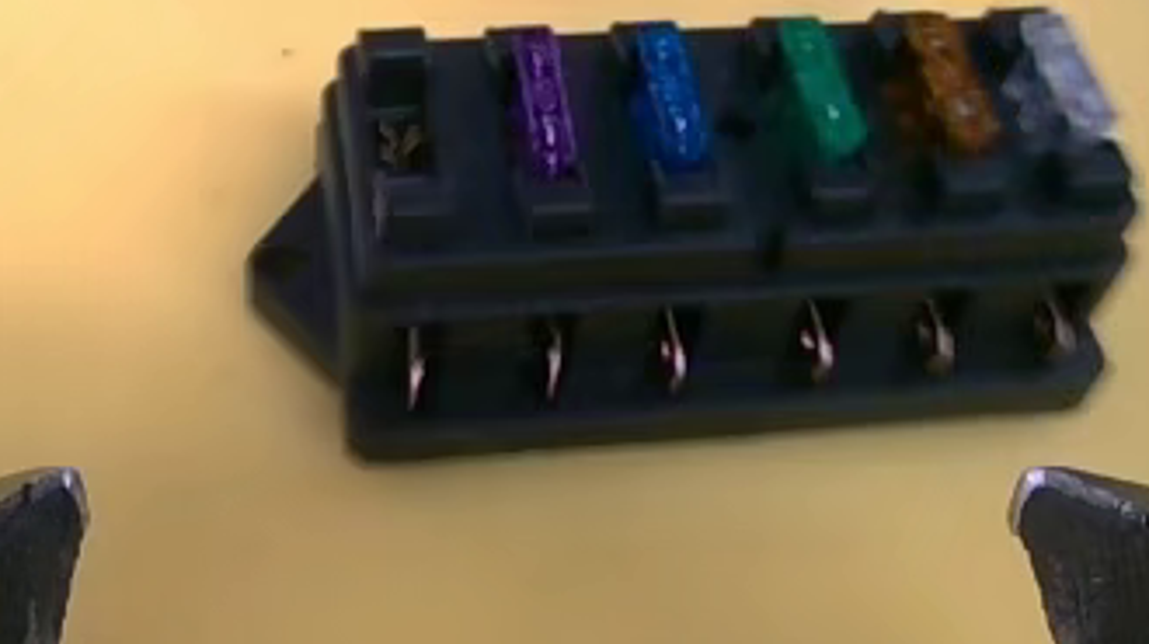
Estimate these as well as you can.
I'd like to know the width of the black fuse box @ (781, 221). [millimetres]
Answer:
It's about 49 mm across.
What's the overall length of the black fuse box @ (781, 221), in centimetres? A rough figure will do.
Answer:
11 cm or so.
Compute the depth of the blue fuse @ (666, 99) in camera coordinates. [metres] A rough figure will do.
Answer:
Roughly 0.16 m.
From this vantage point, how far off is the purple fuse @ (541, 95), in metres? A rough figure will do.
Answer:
About 0.16 m.
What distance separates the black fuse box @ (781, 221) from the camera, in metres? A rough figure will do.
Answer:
Looks like 0.16 m.
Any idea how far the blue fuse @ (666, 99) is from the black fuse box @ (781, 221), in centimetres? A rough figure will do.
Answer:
My estimate is 2 cm.
